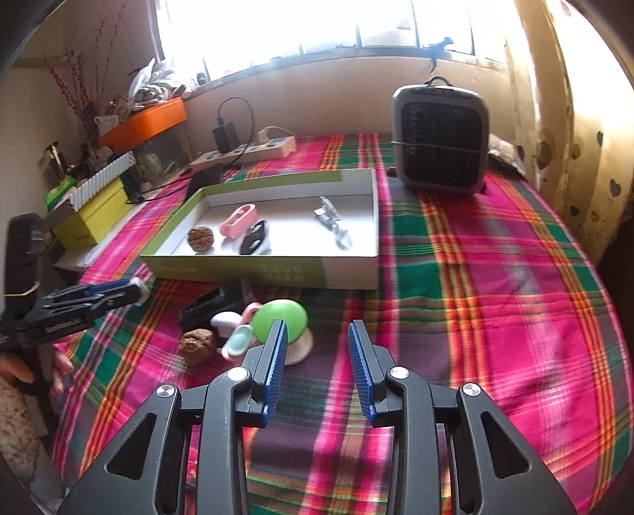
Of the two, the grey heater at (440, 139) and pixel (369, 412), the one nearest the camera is pixel (369, 412).
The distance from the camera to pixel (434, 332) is 14.7 cm.
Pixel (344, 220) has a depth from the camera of 25.2 cm.
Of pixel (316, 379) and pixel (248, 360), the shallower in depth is pixel (248, 360).
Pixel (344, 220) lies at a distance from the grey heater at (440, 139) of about 14.5 cm.
